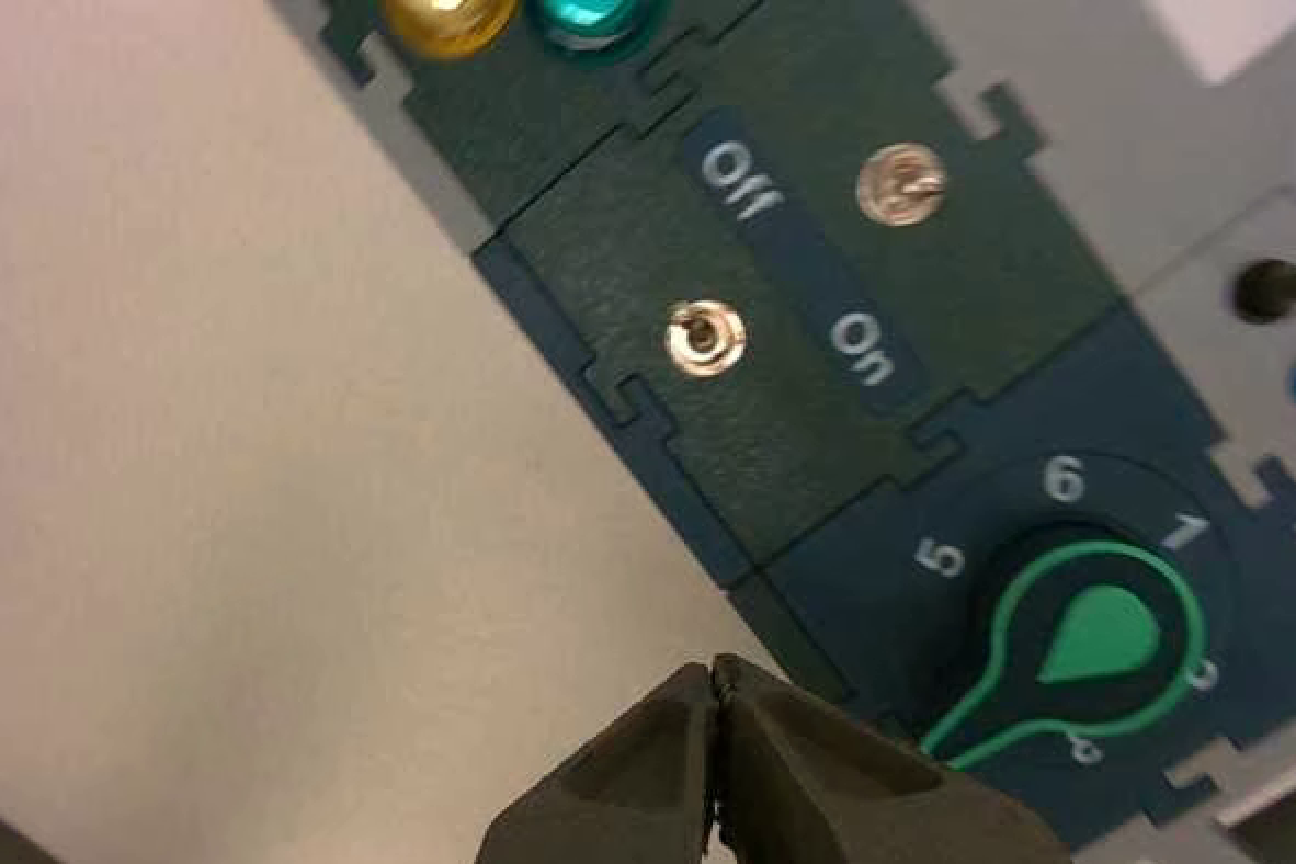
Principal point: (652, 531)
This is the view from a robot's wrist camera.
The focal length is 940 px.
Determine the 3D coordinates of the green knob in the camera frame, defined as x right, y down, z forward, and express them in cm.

[9.1, 2.1, 18.9]

